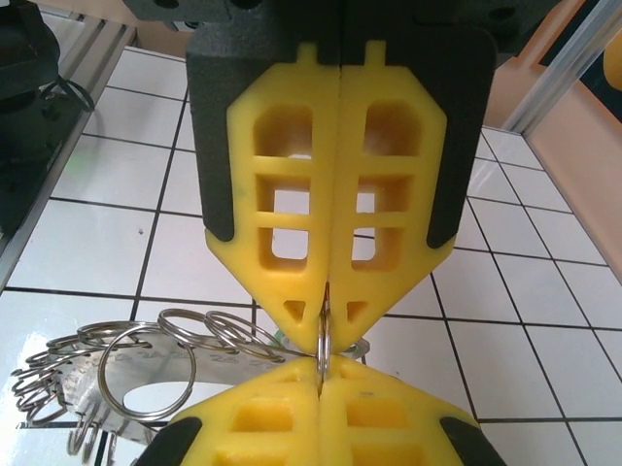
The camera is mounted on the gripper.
**Depth order question: does pixel (264, 265) come after pixel (544, 97) going away from the camera?**
no

**Quick one: depth of pixel (544, 282)? [cm] Use a full sentence.**
Looking through the camera, pixel (544, 282) is about 48.0 centimeters away.

**Compute the depth of pixel (274, 120) in camera coordinates. [cm] Use a full sentence.**
From the lens, pixel (274, 120) is about 7.6 centimeters away.

**Give me the range from the camera to pixel (270, 45). [cm] Use a full sentence.**
Pixel (270, 45) is at a depth of 6.7 centimeters.

**Could you figure out which of pixel (39, 245) and pixel (505, 251) is farther away? Use a full sentence.**
Comparing pixel (505, 251) and pixel (39, 245), the more distant object is pixel (505, 251).

**If I drew a straight line from pixel (544, 97) to pixel (274, 120), how long would it be? [cm] Use a full sentence.**
The Euclidean distance from pixel (544, 97) to pixel (274, 120) measures 81.4 centimeters.

